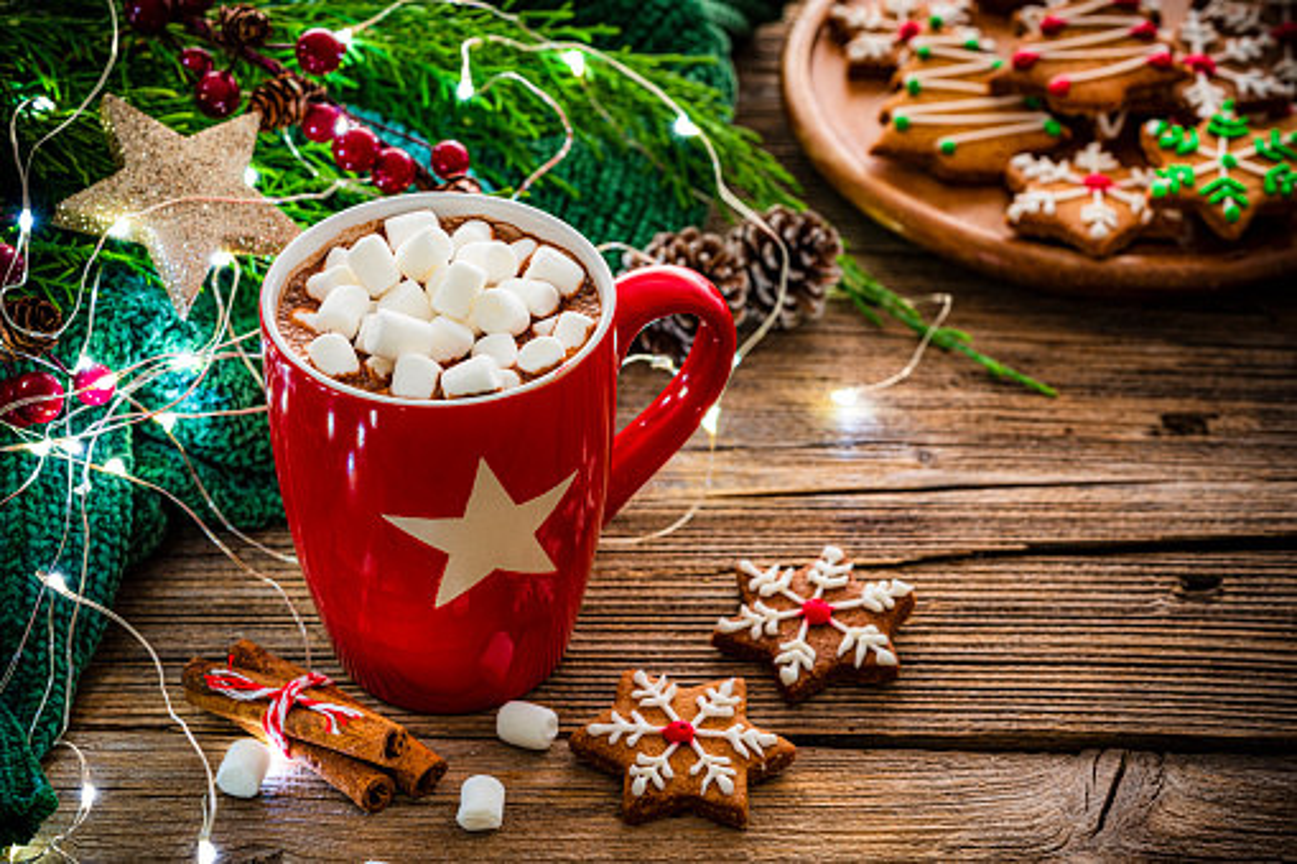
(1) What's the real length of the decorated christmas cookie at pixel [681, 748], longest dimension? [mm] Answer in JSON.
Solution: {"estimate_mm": 56}
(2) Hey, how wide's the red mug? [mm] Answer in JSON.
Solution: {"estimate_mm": 121}
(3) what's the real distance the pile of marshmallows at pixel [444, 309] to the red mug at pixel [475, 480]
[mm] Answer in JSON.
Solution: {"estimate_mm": 43}
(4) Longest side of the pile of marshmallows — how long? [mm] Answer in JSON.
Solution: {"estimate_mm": 73}
